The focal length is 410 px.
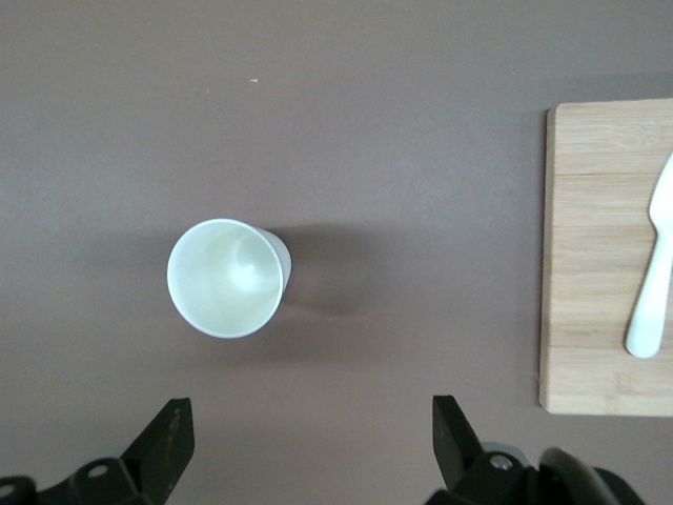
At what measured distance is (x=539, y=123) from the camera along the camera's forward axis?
0.307 meters

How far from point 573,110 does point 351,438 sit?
0.311 meters

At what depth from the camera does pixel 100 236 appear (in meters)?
0.345

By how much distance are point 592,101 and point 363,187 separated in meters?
0.183

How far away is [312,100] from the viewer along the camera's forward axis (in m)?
0.319

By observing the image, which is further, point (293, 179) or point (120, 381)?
point (120, 381)

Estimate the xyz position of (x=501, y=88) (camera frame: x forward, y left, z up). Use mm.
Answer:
(307, -123, 126)

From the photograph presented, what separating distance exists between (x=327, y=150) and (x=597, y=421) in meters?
0.308

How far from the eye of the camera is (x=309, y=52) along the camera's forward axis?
0.316m

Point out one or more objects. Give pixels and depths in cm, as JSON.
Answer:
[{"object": "white knife", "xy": [654, 284], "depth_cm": 30.0}]

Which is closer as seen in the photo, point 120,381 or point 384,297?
point 384,297

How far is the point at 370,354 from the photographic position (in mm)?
336

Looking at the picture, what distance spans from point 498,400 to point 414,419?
2.77 inches

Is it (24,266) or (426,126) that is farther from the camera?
(24,266)

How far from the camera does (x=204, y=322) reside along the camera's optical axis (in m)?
0.266

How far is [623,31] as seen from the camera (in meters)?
0.296

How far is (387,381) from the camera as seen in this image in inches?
13.28

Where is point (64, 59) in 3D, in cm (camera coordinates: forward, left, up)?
(33.1, 22.6, 16.0)
